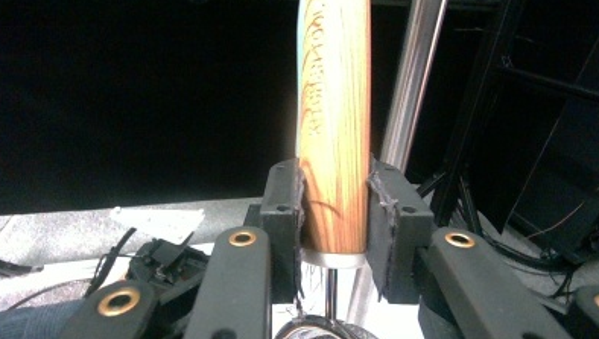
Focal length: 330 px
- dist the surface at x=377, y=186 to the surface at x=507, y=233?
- ~1734 mm
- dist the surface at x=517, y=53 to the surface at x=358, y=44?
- ~1610 mm
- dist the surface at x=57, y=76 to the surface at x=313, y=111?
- ~1157 mm
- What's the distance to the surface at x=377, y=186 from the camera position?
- Around 93 mm.
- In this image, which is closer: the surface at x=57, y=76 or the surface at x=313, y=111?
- The closer one is the surface at x=313, y=111.
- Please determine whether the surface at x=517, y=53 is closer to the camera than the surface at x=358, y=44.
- No.
